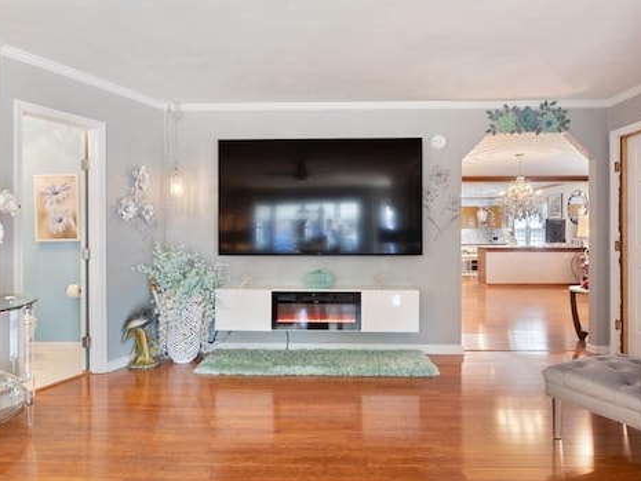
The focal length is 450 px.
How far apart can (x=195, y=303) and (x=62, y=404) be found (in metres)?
1.40

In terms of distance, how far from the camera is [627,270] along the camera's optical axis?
452cm

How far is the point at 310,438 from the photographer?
2.61 metres

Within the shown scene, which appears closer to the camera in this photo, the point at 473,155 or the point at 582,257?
the point at 473,155

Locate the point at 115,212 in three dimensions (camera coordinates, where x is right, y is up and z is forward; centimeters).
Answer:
(-184, 25, 395)

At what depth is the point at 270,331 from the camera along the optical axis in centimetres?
455

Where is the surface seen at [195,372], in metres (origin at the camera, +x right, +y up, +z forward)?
(-1.09, -1.15, 3.84)

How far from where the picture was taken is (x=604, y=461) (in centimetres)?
245

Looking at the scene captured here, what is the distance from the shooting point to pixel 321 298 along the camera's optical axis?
4.27 metres

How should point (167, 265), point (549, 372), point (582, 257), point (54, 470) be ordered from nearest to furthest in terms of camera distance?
point (54, 470)
point (549, 372)
point (167, 265)
point (582, 257)

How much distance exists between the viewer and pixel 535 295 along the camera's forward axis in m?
8.81

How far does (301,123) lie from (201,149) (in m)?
1.05

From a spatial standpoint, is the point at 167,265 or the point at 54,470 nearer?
the point at 54,470

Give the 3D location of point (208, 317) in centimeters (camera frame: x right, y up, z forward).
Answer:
(-110, -76, 436)

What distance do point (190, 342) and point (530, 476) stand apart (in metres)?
2.94

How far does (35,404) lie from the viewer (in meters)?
3.10

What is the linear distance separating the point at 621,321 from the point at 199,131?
15.1 ft

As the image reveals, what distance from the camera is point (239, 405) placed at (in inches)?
122

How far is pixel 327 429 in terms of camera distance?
2749mm

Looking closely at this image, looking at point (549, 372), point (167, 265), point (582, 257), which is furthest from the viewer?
point (582, 257)

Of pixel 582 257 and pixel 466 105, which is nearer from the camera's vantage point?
pixel 466 105

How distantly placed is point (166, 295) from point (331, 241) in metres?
1.67

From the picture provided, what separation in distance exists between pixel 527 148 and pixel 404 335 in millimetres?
4239
